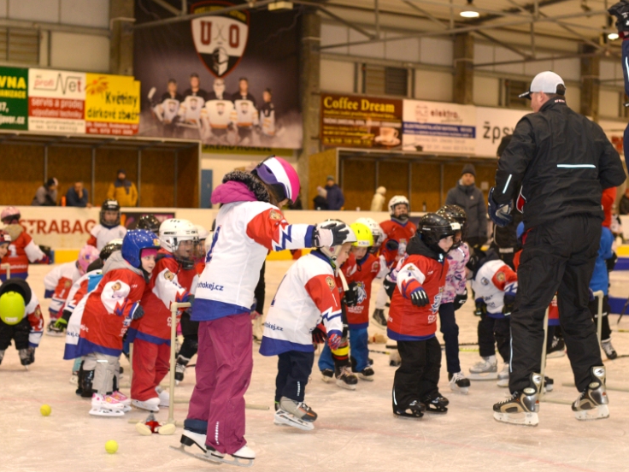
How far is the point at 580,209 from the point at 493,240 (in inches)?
83.4

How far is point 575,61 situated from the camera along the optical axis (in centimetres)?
2953

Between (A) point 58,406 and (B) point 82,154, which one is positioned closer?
(A) point 58,406

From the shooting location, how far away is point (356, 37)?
2487cm

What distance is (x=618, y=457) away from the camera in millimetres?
4590

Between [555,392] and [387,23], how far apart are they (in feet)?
66.8

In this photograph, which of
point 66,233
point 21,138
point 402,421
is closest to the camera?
point 402,421

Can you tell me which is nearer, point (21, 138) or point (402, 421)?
point (402, 421)

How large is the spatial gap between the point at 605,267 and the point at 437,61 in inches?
738

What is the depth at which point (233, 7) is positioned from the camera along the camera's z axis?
18688 mm

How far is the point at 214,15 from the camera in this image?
22.4m

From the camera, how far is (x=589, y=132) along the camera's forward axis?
17.0ft

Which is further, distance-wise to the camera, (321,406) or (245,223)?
(321,406)

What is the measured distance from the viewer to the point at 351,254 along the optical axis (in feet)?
21.5

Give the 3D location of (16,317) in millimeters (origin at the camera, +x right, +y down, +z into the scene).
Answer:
(-2224, 609, 7025)

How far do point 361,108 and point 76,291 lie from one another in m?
18.1

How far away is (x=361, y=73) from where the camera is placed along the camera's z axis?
25047 mm

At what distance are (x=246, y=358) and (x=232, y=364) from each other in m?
0.08

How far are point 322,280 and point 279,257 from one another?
14281mm

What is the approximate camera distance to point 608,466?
4.40m

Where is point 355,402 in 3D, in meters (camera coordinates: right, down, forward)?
(0.26, 1.06, 6.07)

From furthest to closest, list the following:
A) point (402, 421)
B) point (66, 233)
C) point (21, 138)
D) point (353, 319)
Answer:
point (21, 138) > point (66, 233) > point (353, 319) > point (402, 421)

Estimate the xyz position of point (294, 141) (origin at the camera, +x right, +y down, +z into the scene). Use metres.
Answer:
(-0.50, -2.35, 23.70)
